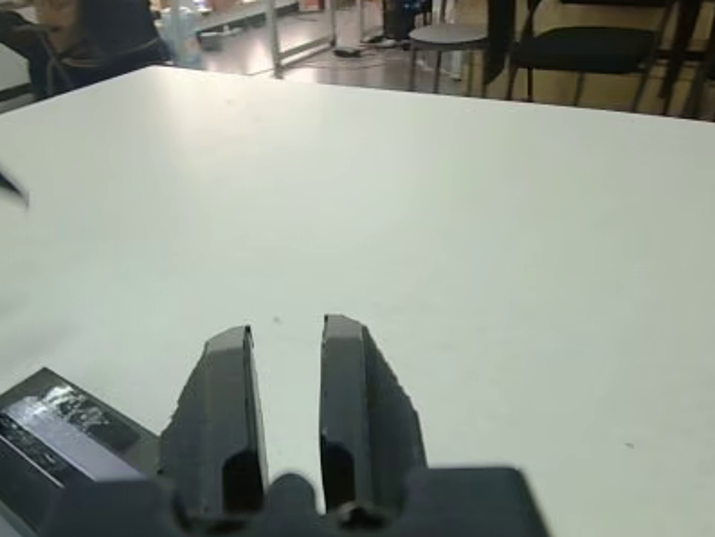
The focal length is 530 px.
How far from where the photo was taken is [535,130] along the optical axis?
57.5 centimetres

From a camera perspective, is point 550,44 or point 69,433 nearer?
point 69,433

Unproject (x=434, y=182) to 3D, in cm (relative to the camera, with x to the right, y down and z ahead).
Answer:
(6.4, -7.0, 47.2)

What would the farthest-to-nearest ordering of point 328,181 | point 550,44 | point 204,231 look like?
point 550,44
point 328,181
point 204,231

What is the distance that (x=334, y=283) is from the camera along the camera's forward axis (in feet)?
1.104

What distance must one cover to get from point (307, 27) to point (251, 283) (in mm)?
4551

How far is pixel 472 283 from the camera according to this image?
33.1 cm

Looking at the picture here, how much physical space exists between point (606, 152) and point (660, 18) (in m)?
2.257

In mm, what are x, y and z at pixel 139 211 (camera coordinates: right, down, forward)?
(-185, -49, 451)

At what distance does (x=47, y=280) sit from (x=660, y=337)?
37.4 cm

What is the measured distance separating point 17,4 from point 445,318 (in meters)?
2.573

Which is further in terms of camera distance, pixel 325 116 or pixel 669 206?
pixel 325 116

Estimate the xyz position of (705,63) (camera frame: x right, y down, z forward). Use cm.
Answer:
(121.9, -70.7, 213.6)

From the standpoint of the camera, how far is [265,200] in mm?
458

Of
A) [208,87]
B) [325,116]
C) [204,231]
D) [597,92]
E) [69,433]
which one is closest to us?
[69,433]

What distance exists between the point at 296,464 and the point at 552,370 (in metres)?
0.131

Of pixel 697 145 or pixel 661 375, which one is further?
pixel 697 145

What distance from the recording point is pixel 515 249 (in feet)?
1.204

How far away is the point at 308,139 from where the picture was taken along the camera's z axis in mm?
590

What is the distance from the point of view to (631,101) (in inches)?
100.74

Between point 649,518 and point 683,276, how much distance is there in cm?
18.3

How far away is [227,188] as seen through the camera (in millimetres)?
484

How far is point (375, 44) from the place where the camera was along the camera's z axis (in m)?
4.045
